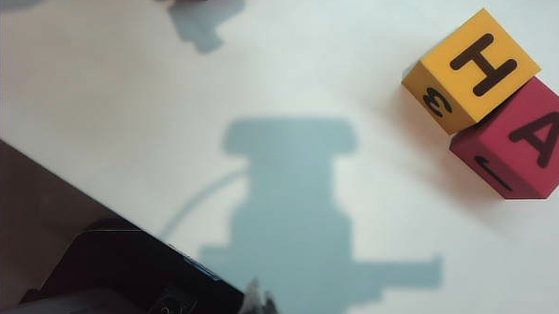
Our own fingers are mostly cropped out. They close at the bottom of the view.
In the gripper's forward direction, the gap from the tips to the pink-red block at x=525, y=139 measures 14.8 centimeters.
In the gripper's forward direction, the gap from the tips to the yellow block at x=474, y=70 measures 17.4 centimeters.
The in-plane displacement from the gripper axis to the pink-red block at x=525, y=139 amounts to 13.3 centimeters to the right and 4.4 centimeters down.
